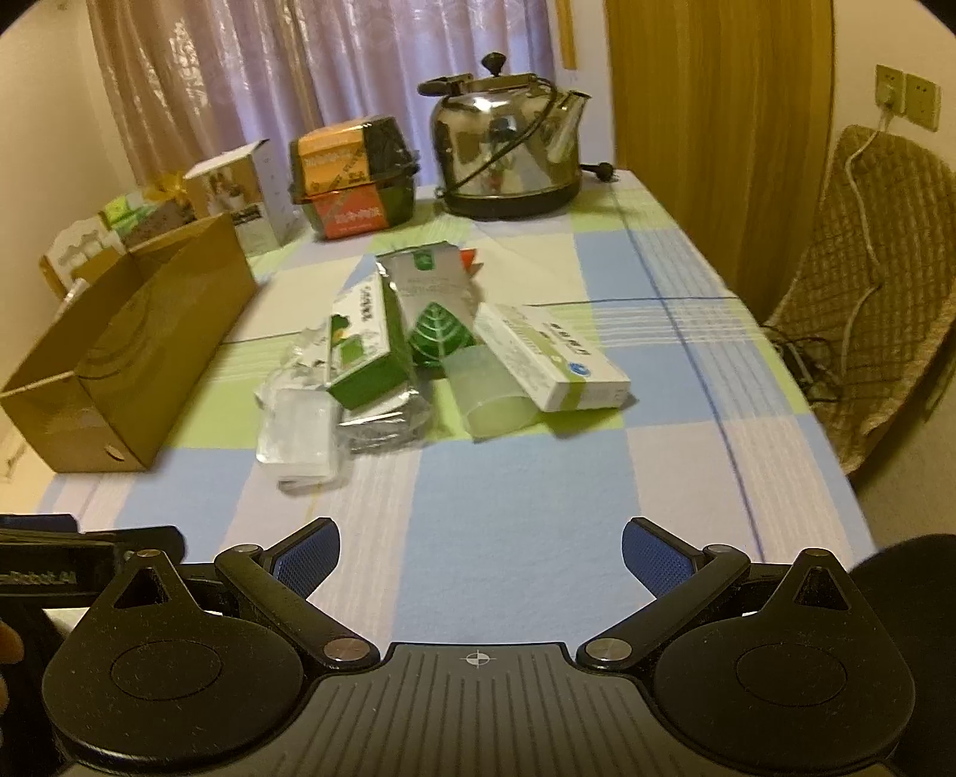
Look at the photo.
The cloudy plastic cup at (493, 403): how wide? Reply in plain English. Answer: Probably around 4.5 centimetres.
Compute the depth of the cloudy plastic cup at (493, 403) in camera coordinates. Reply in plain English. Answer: 30.2 centimetres from the camera.
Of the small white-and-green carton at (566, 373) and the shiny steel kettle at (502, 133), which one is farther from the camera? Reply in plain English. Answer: Looks like the shiny steel kettle.
